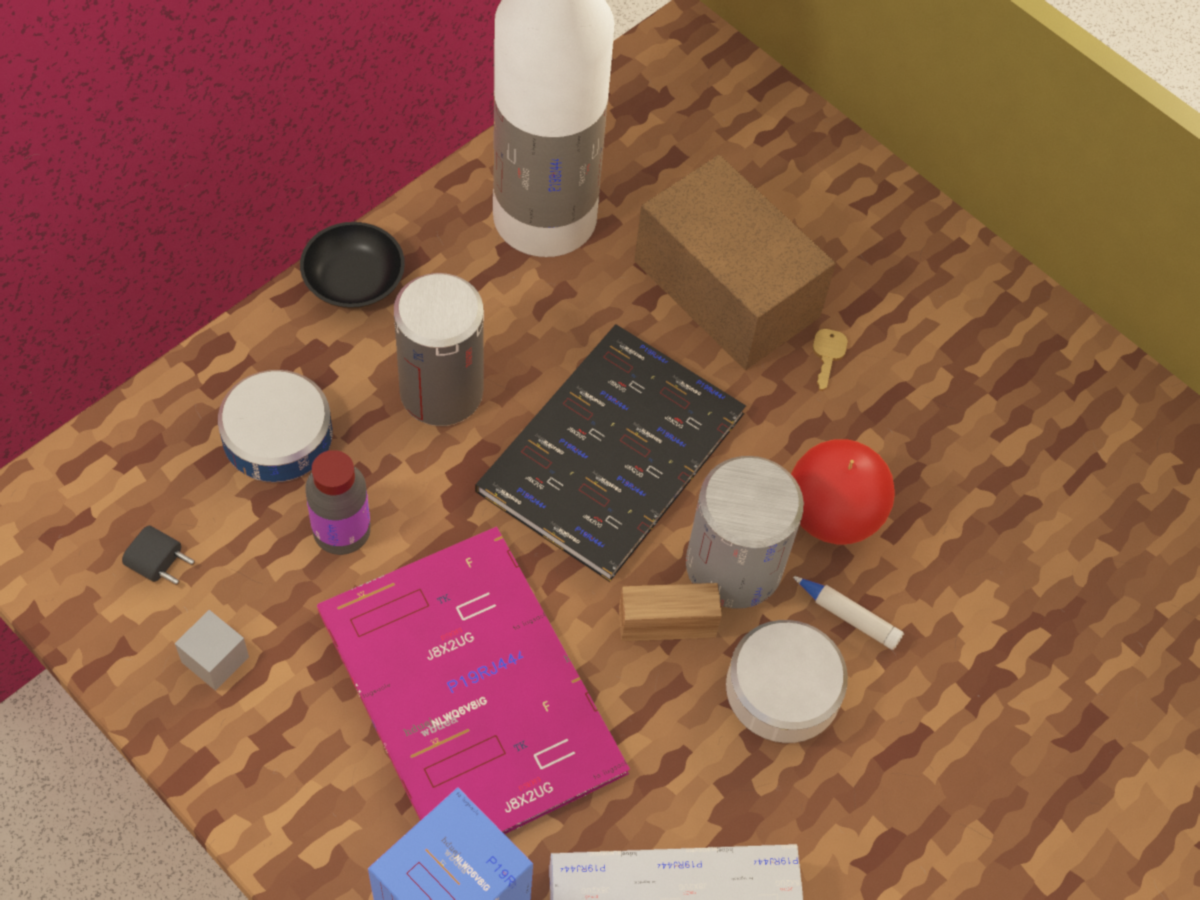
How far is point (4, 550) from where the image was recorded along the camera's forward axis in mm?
1357

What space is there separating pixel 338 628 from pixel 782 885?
369mm

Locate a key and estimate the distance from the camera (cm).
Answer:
(828, 352), 148.2 cm

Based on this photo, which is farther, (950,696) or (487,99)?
(487,99)

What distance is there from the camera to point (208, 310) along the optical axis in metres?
1.876

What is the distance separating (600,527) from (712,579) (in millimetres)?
101

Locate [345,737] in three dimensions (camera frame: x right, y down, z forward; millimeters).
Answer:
(-182, 206, 1299)

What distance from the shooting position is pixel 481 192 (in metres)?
1.547

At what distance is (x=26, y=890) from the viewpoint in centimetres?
201.2

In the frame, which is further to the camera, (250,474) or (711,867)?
(250,474)

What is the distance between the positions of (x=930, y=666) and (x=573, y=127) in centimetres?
48.6

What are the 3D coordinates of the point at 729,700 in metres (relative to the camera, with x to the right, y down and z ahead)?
(0.094, 0.182, 1.322)

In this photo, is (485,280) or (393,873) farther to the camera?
(485,280)

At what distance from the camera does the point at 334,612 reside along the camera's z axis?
1.335 meters

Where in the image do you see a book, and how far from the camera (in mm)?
[611, 451], 1413 mm

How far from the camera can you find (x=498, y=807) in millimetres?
1269

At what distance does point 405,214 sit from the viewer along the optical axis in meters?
1.531

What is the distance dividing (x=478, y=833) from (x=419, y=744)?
0.726 feet

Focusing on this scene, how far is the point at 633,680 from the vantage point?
4.375 ft
